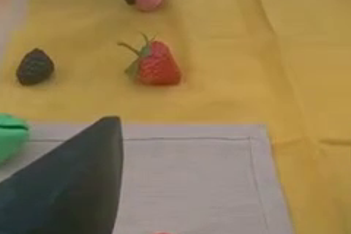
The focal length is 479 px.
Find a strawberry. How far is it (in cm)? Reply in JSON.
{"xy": [154, 63], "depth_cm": 34.6}
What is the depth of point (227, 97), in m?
0.354
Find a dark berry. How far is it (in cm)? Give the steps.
Position in the image: (34, 66)
Edges: (20, 83), (48, 55)
Span in pixels = √((48 − 20)² + (83 − 55)²) = 40 px
Real span ≈ 2.8 cm
Distance from the camera = focal length × real span ÷ span in pixels = 479 × 2.8 ÷ 40 = 33.5 cm
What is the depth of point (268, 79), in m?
0.374
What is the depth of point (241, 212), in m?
0.281
